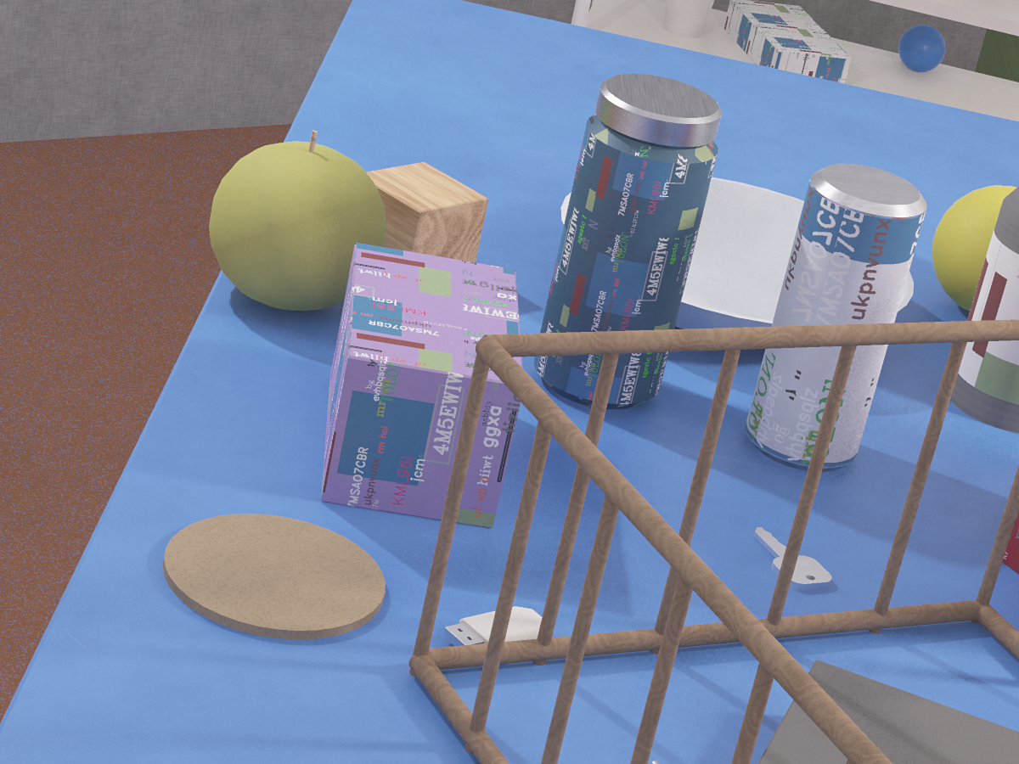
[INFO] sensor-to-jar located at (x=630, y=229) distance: 1.21 meters.
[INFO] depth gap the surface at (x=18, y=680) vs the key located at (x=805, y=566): 1.39 meters.
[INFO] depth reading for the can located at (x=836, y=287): 1.20 meters.
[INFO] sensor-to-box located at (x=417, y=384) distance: 1.10 meters.
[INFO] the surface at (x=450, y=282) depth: 1.18 meters.
